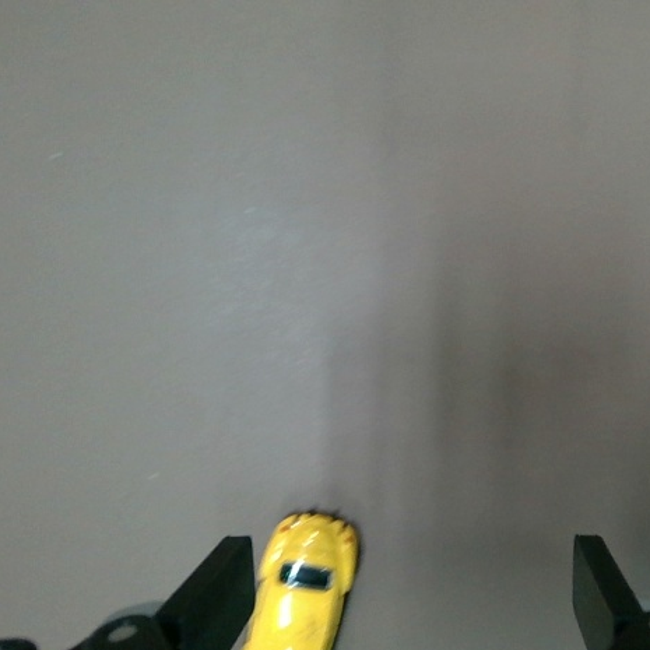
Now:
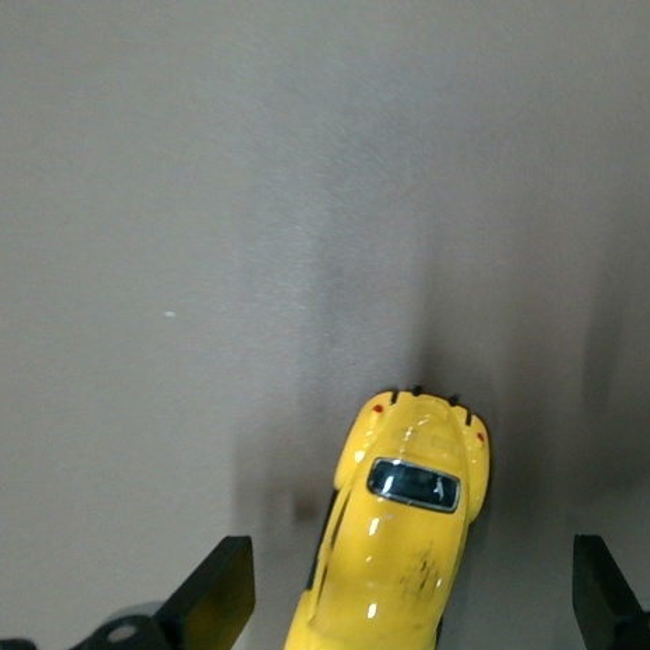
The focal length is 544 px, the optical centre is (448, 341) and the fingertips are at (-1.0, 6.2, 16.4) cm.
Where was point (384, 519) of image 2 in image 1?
[288, 599]
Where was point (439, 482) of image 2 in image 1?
[321, 569]
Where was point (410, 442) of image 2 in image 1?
[303, 549]
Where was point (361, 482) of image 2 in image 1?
[274, 578]
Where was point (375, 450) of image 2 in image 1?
[282, 557]
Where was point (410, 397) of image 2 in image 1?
[306, 518]
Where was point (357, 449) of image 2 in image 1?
[272, 553]
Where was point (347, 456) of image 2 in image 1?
[266, 558]
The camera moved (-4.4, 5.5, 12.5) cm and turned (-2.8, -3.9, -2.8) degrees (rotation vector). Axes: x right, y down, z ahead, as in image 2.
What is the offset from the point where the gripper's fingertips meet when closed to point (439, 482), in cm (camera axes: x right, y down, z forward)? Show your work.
Same point in image 1: (321, 569)
Lens distortion: small
Without the rotation = (321, 569) rotated by (2.8, 3.9, 2.8) degrees = (352, 530)
Parallax in x = 352 − 439 = -87 px
Pixels from centre = 352 − 448 = -96 px
Depth = (focal length × move right − pixels from centre × move ahead) ÷ parallax = (544 × (-4.4) − (-96) × 12.5) ÷ (-87) = (-2393.6 − (-1200)) ÷ (-87) = -1193.6 ÷ (-87) = 13.7 cm
Right of the camera = (x − centre x) × depth ÷ focal length = (439 − 448) × 13.7 ÷ 544 = -0.2 cm
Down from the camera = (y − centre y) × depth ÷ focal length = (482 − 341) × 13.7 ÷ 544 = 3.6 cm
Offset = (right, down, depth) − fingertips = (-0.2, 3.6, 13.7) − (-1.0, 6.2, 16.4) = (0.8, -2.6, -2.7) cm
Between the fingers? no
